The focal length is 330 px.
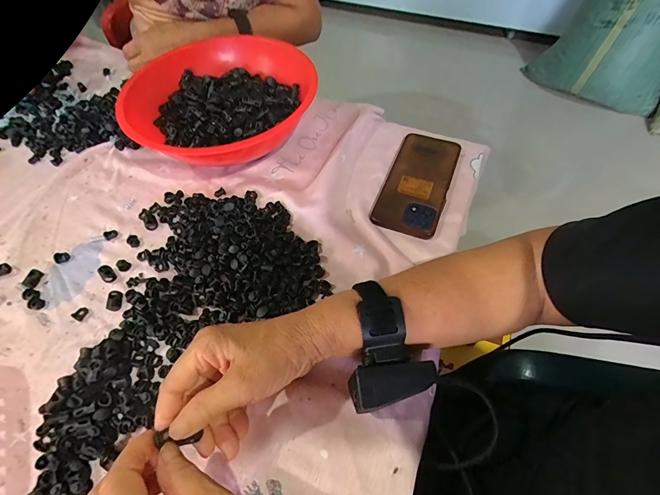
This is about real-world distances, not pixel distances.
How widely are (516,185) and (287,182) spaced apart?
1326 mm

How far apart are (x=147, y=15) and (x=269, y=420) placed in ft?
2.473

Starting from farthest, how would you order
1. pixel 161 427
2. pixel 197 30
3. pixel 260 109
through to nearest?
pixel 197 30, pixel 260 109, pixel 161 427

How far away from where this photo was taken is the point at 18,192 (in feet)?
1.461

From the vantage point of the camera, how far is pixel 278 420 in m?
0.283

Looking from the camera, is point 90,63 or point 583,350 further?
point 90,63

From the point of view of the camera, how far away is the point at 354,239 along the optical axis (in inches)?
14.60

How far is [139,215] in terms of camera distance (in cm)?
41.1

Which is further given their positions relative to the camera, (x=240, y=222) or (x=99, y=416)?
(x=240, y=222)

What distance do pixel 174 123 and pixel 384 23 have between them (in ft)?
6.359

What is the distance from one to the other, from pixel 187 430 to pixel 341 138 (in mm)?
379

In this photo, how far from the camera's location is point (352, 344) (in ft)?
0.887

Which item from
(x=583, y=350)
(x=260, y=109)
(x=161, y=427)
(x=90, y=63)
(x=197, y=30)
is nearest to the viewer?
(x=161, y=427)

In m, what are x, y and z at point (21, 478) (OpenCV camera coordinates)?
(-0.255, 0.191, 0.273)

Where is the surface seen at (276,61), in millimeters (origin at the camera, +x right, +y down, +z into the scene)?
(-75, -260, 462)

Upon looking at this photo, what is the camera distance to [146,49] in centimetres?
53.6

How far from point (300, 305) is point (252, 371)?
0.347ft

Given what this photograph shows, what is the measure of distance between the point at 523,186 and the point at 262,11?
1262 mm

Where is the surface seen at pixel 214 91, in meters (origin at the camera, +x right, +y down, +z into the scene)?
(-0.158, -0.214, 0.453)

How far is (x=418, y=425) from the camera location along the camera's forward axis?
0.289m

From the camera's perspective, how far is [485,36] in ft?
5.239

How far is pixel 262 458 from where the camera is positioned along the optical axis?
0.885ft

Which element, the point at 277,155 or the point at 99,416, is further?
the point at 277,155
